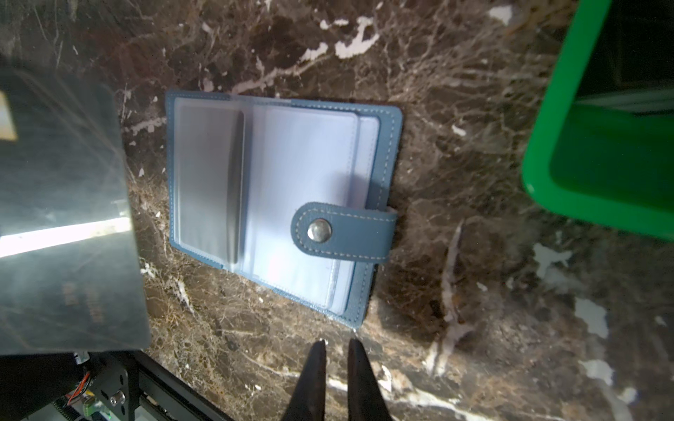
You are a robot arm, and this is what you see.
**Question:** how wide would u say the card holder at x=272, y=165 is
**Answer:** around 0.099 metres

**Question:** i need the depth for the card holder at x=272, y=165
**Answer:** around 0.129 metres

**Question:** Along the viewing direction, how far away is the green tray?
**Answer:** around 0.081 metres

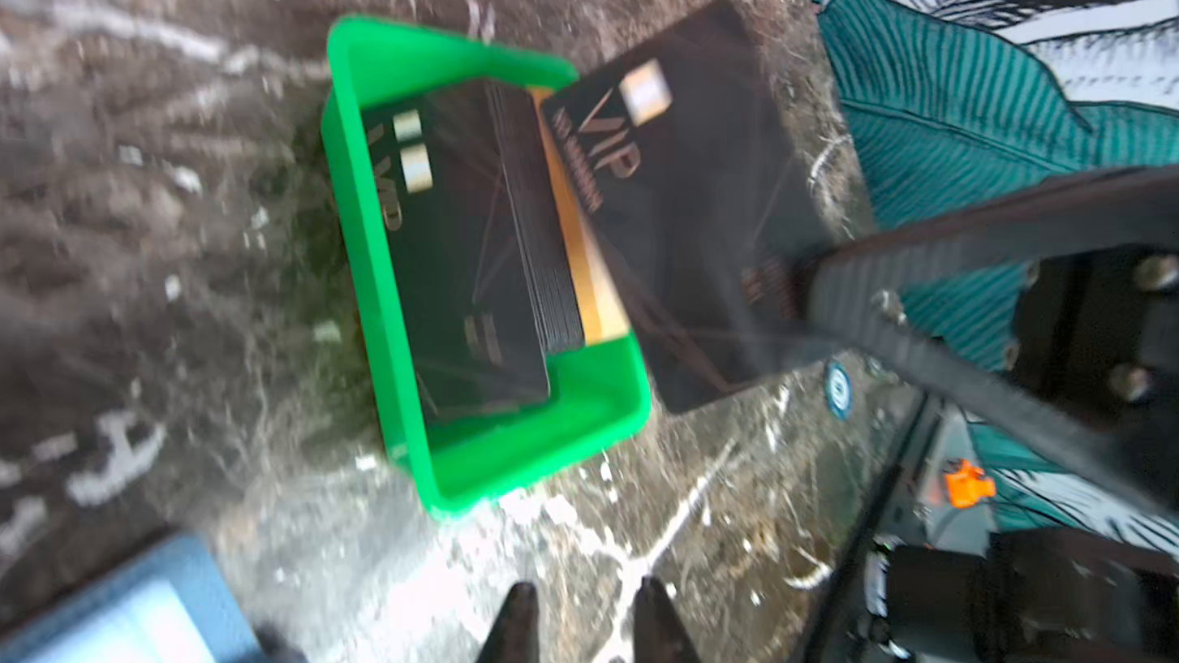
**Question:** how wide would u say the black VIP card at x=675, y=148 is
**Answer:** around 0.052 metres

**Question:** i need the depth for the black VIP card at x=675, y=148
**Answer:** around 0.136 metres

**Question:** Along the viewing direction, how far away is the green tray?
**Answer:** around 0.164 metres

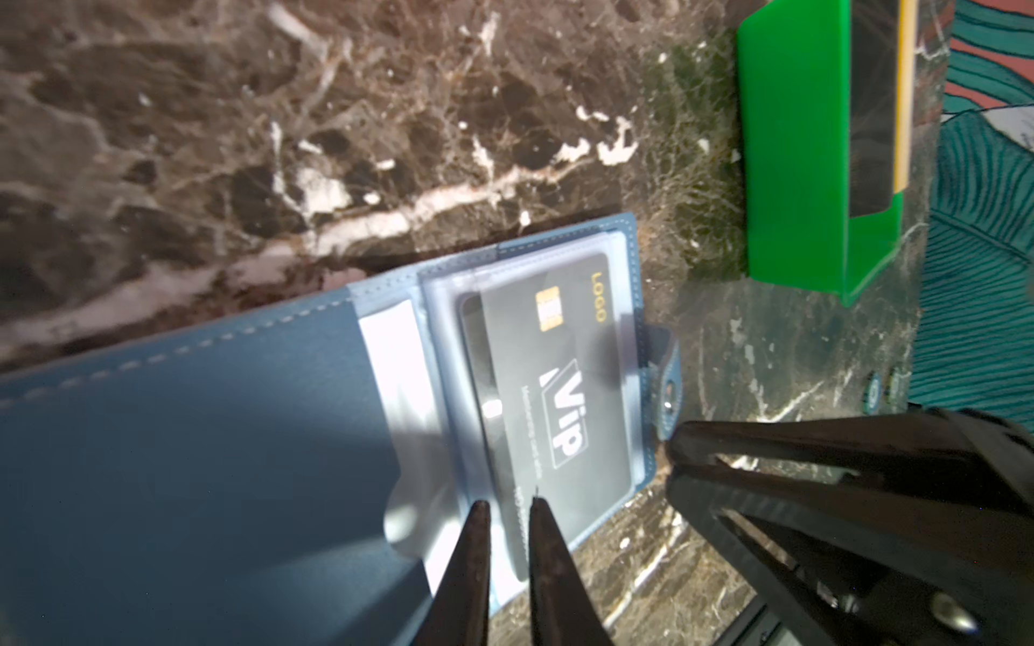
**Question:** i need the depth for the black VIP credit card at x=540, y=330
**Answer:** around 0.105 metres

